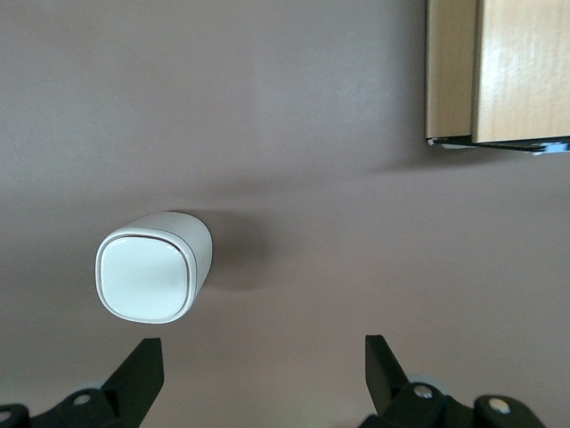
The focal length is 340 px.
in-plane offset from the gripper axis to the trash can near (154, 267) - 16.4 cm left, then 4.9 cm down.
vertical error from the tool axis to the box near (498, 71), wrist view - 17.7 cm up.
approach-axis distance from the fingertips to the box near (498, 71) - 23.2 cm.
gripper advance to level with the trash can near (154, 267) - 27.8 cm.
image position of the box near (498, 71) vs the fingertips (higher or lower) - Higher.
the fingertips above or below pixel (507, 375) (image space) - Above.
